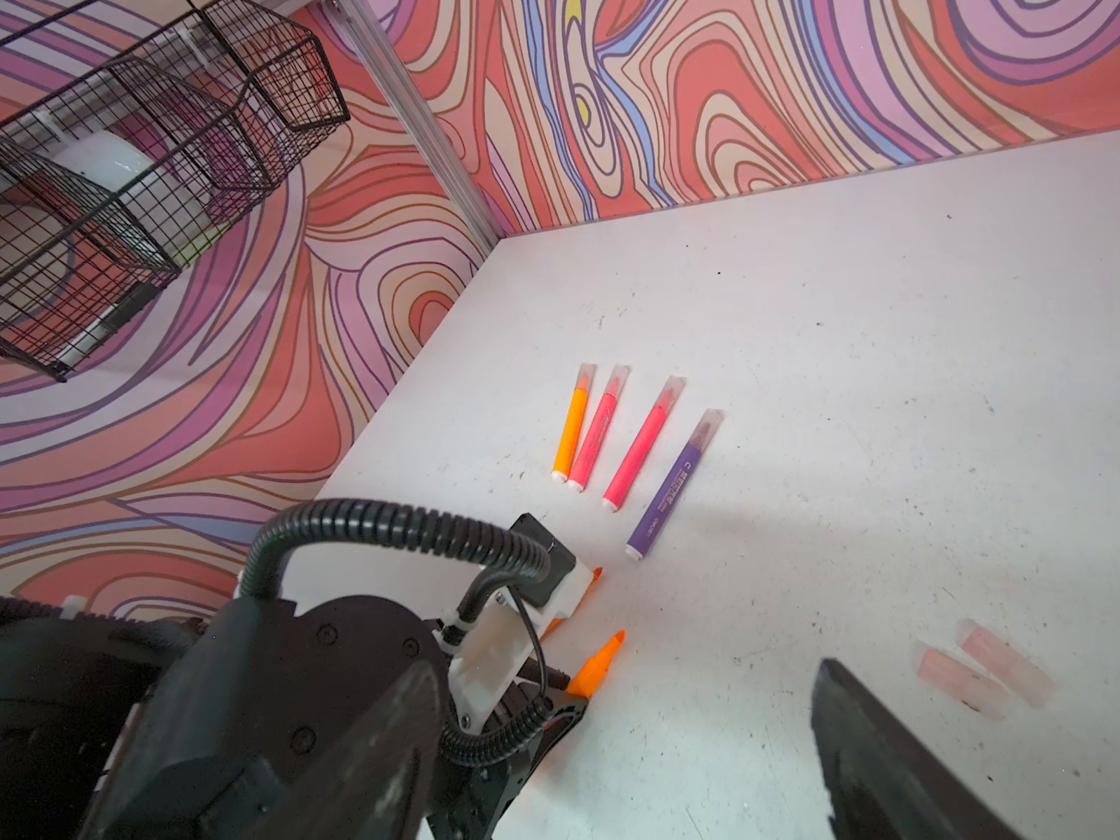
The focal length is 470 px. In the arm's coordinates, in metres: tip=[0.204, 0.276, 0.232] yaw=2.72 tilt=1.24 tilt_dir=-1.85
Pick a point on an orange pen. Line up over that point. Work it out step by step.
Orange pen: pixel (585, 369)
Spot straight below the gripper: (784, 812)
Gap right in the picture ≈ -0.132 m
Gap up in the picture ≈ 0.361 m
Picture right, in the arm's axes = (cos(yaw), sin(yaw)) = (cos(2.72), sin(2.72)) = (-0.912, 0.409)
Picture up, in the arm's axes = (-sin(yaw), cos(yaw)) = (-0.409, -0.912)
Move = gap right · picture right + gap up · picture up = -0.132 · (-0.912, 0.409) + 0.361 · (-0.409, -0.912) = (-0.027, -0.383) m
New position = tip + move = (0.204, 0.276) + (-0.027, -0.383) = (0.177, -0.107) m
Length of the move = √((-0.027)² + (-0.383)²) = 0.384 m
Lined up already (within 0.02 m)? 0.384 ≥ 0.02, so no
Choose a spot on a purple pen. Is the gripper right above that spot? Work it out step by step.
Purple pen: pixel (660, 509)
Spot straight below the gripper: (784, 812)
Gap right in the picture ≈ -0.056 m
Gap up in the picture ≈ 0.180 m
Picture right, in the arm's axes = (cos(yaw), sin(yaw)) = (cos(2.72), sin(2.72)) = (-0.912, 0.409)
Picture up, in the arm's axes = (-sin(yaw), cos(yaw)) = (-0.409, -0.912)
Move = gap right · picture right + gap up · picture up = -0.056 · (-0.912, 0.409) + 0.180 · (-0.409, -0.912) = (-0.023, -0.187) m
New position = tip + move = (0.204, 0.276) + (-0.023, -0.187) = (0.181, 0.089) m
Length of the move = √((-0.023)² + (-0.187)²) = 0.188 m
Lined up (within 0.02 m)? 0.188 ≥ 0.02, so no
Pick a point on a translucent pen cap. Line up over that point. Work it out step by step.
Translucent pen cap: pixel (711, 418)
Spot straight below the gripper: (784, 812)
Gap right in the picture ≈ -0.005 m
Gap up in the picture ≈ 0.254 m
Picture right, in the arm's axes = (cos(yaw), sin(yaw)) = (cos(2.72), sin(2.72)) = (-0.912, 0.409)
Picture up, in the arm's axes = (-sin(yaw), cos(yaw)) = (-0.409, -0.912)
Move = gap right · picture right + gap up · picture up = -0.005 · (-0.912, 0.409) + 0.254 · (-0.409, -0.912) = (-0.099, -0.234) m
New position = tip + move = (0.204, 0.276) + (-0.099, -0.234) = (0.105, 0.042) m
Length of the move = √((-0.099)² + (-0.234)²) = 0.254 m
Lined up already (within 0.02 m)? 0.254 ≥ 0.02, so no
